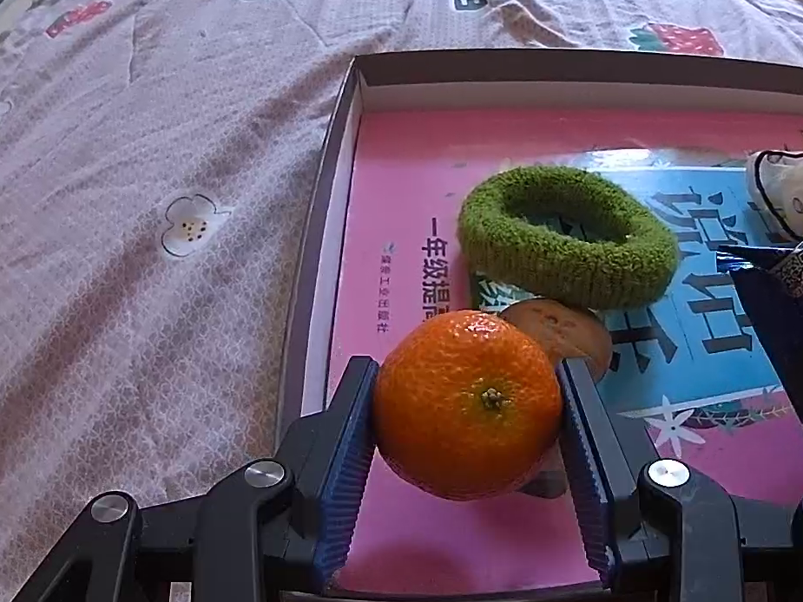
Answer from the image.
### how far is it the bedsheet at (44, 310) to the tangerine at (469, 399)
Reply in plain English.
Looks like 17.9 cm.

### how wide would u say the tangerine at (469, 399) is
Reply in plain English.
About 3.7 cm, judging by the image.

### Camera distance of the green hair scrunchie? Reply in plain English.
The depth is 14.5 cm.

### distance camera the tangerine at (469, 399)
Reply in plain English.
It's about 9.8 cm away.

